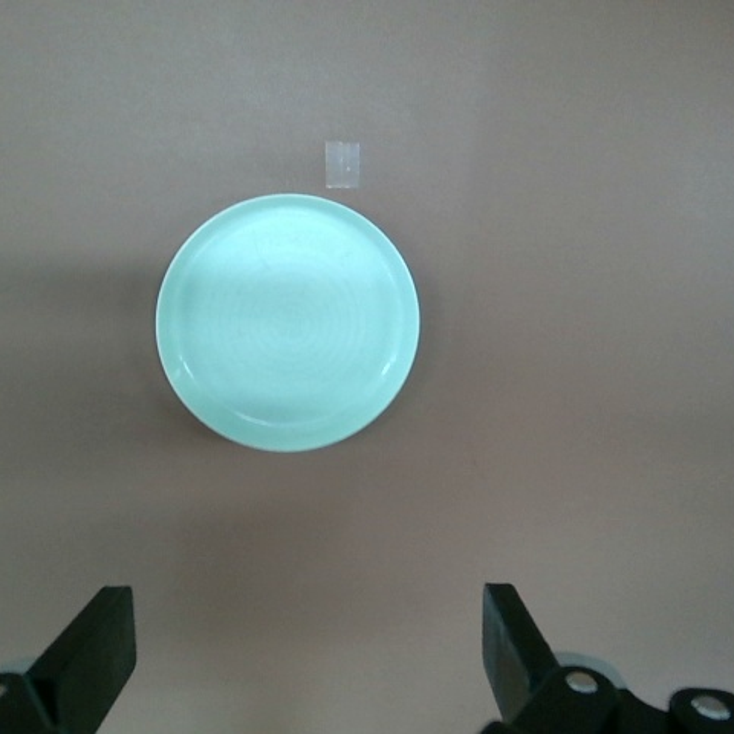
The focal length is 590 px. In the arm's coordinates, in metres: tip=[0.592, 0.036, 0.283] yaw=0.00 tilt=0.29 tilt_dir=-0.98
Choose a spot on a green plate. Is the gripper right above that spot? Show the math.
Green plate: pixel (288, 305)
Where the gripper would land: (266, 334)
Offset right in the picture ~ 0.018 m
Offset up in the picture ~ 0.021 m
Picture right, in the arm's axes = (cos(yaw), sin(yaw)) = (cos(0.00), sin(0.00)) = (1.000, 0.000)
Picture up, in the arm's axes = (-sin(yaw), cos(yaw)) = (0.000, 1.000)
Move = offset right * picture right + offset up * picture up = 0.018 * (1.000, 0.000) + 0.021 * (0.000, 1.000) = (0.018, 0.021) m
Goal = tip + move = (0.592, 0.036) + (0.018, 0.021) = (0.610, 0.057) m
Length of the move = sqrt(0.018**2 + 0.021**2) = 0.028 m
Lined up (within 0.02 m)? 0.028 >= 0.02, so no
